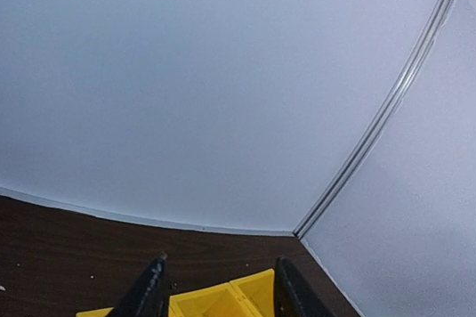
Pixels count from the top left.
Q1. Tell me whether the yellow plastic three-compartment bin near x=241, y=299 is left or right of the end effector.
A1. Right, I think.

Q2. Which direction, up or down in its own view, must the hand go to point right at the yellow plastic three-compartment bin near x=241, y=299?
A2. Looks like down.

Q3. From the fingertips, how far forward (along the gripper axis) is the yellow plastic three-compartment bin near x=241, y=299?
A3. Roughly 18 cm ahead of the tips.

